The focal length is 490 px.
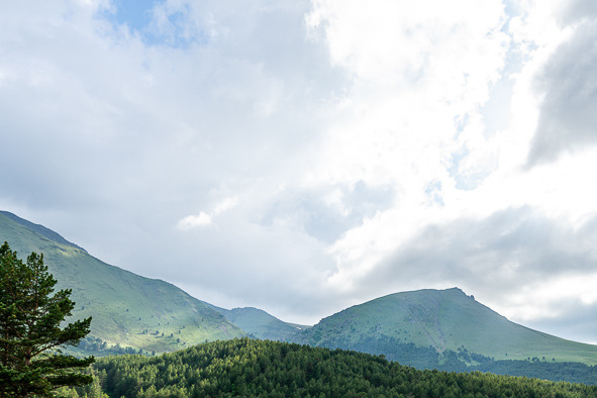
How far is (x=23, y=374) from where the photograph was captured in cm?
4162

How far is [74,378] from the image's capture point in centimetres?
4537

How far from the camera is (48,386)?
43.6 meters

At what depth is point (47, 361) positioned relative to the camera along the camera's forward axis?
44.8 meters

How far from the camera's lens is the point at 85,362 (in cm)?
4277
